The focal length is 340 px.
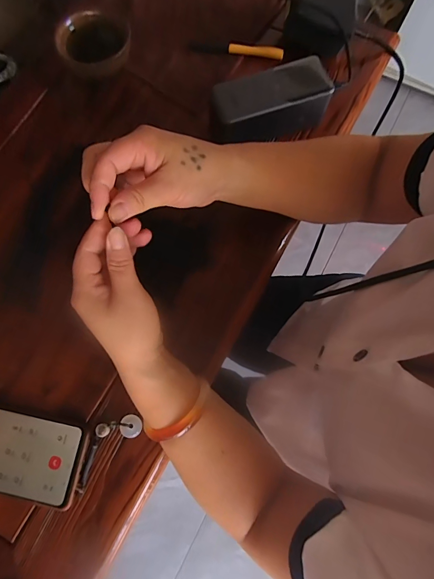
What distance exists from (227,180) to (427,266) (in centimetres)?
16.4

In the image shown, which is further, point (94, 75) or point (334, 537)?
point (94, 75)

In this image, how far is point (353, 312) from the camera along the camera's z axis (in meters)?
0.301

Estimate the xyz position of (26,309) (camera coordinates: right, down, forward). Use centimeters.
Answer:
(-21.3, 2.3, 37.0)

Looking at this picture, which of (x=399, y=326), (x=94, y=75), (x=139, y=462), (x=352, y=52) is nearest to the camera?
(x=399, y=326)

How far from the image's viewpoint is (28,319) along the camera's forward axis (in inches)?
14.49

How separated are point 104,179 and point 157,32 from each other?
0.352 meters

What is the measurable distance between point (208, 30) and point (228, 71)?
0.068 meters

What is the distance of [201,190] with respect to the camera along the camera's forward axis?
0.937 ft

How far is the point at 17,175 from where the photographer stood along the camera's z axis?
1.347 ft

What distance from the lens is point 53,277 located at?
0.380m

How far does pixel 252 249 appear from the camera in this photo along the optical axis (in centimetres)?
39.8

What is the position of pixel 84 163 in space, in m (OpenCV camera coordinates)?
(-0.106, -0.100, 0.273)

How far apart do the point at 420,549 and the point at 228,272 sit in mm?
288

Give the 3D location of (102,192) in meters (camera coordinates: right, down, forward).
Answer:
(-0.085, -0.072, 0.254)

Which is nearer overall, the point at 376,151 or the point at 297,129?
the point at 376,151

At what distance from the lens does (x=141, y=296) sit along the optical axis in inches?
10.40

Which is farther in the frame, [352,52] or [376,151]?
[352,52]

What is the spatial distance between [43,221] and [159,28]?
31.7 cm

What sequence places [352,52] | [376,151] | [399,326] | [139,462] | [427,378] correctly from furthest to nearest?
[352,52], [376,151], [139,462], [399,326], [427,378]

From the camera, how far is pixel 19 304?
1.215 feet

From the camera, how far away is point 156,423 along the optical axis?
0.923 feet

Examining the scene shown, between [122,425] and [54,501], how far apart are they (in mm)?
88
